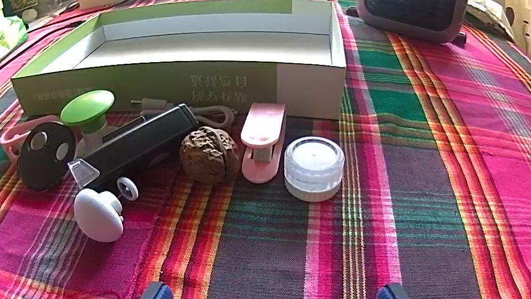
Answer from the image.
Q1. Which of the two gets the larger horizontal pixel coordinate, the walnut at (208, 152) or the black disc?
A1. the walnut

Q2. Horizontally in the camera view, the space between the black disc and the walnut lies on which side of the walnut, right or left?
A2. left

